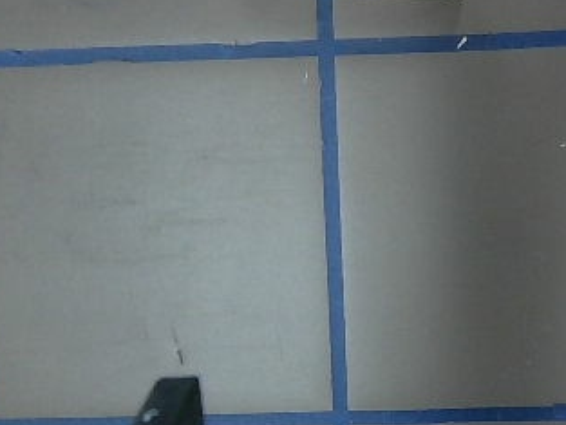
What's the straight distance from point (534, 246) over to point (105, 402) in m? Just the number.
0.291

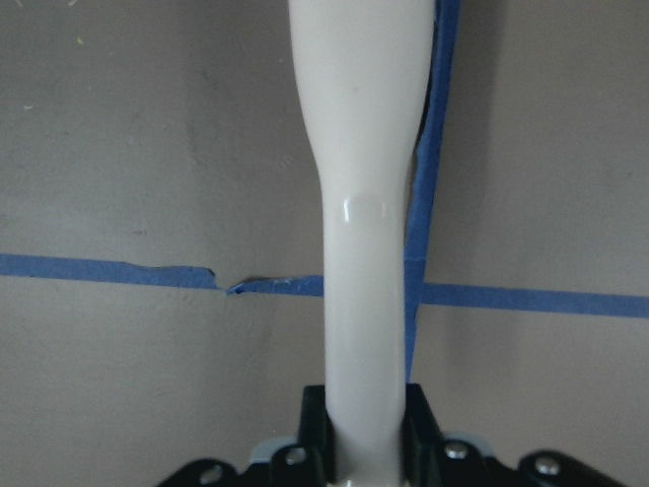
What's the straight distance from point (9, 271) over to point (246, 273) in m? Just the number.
0.104

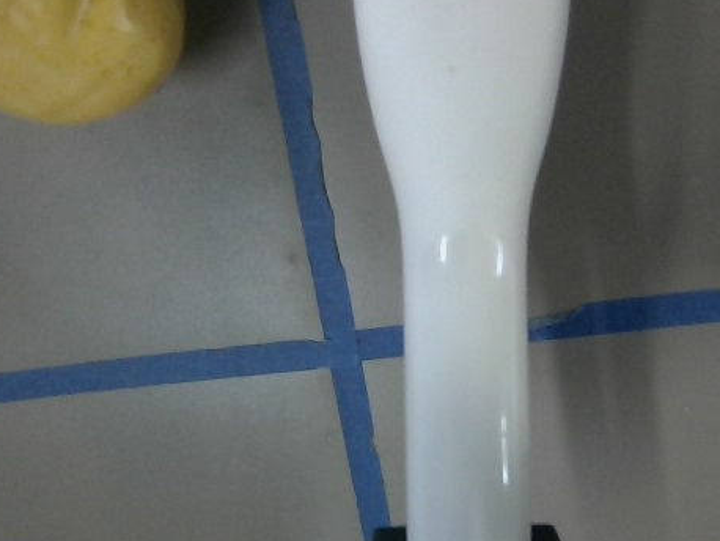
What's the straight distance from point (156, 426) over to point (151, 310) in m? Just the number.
0.040

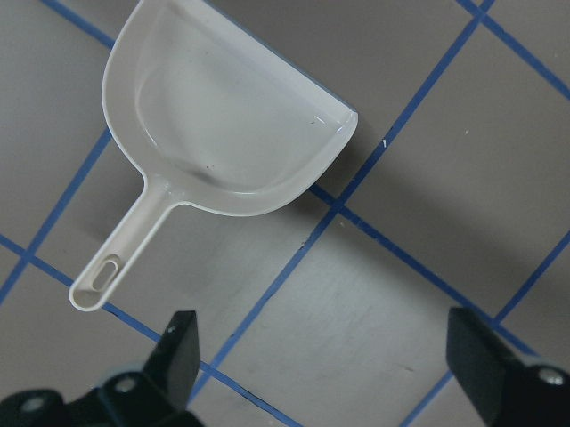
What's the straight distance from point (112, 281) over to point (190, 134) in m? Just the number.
0.160

